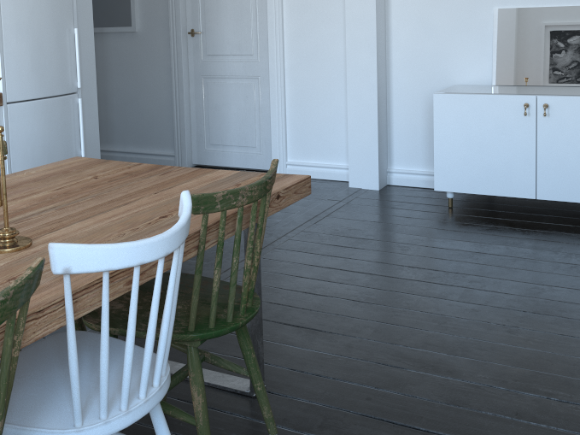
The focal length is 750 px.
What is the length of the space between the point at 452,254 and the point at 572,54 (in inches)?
67.0

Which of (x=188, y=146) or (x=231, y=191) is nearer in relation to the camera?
(x=231, y=191)

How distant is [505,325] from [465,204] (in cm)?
190

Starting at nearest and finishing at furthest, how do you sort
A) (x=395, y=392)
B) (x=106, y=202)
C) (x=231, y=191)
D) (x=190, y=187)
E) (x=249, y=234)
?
(x=231, y=191) < (x=249, y=234) < (x=106, y=202) < (x=190, y=187) < (x=395, y=392)

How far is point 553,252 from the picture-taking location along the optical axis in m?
3.99

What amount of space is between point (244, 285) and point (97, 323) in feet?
1.33

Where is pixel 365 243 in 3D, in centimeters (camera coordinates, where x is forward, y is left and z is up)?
(420, -41, -13)

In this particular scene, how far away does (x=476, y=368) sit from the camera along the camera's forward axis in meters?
2.78

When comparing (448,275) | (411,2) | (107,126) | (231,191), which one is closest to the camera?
(231,191)

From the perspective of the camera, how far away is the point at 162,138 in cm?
632

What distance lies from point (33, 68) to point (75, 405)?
3005 mm

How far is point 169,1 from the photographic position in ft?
19.4

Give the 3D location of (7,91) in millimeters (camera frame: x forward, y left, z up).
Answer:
(3981, 1546, 679)

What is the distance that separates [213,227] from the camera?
77.4 inches

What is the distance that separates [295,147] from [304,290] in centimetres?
242

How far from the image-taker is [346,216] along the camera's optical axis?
15.5 ft

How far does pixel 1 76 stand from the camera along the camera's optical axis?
12.9 ft

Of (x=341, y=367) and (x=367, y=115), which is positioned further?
(x=367, y=115)

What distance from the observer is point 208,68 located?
19.7 feet

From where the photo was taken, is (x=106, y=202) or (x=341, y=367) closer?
(x=106, y=202)

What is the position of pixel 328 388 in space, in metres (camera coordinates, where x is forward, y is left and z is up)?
(2.66, -0.12, -0.56)

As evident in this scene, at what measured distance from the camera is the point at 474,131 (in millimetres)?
4604

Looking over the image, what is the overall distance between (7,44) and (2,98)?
0.98ft
